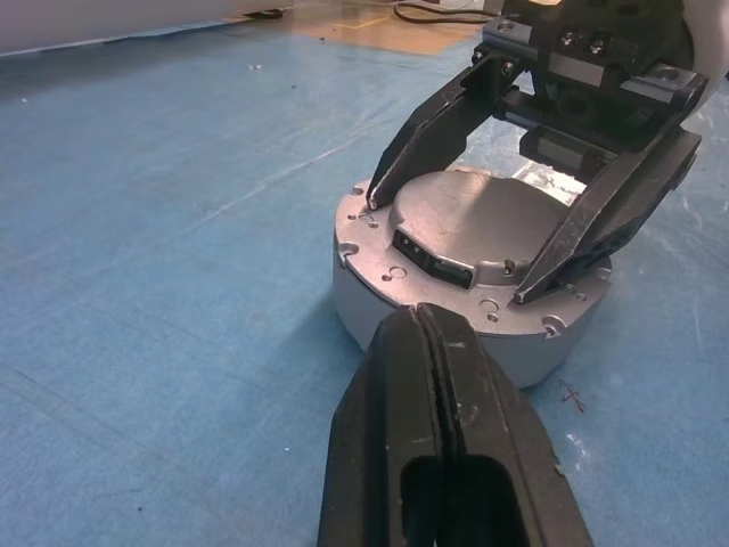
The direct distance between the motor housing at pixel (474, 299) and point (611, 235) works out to 0.042 m.
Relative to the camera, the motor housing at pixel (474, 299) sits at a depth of 0.129 m.
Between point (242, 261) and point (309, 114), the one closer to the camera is point (242, 261).
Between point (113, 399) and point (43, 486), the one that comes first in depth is point (43, 486).
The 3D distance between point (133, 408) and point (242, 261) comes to 0.079 m.
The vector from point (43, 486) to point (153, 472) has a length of 0.028 m.
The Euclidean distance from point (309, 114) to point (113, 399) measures 0.277 m.
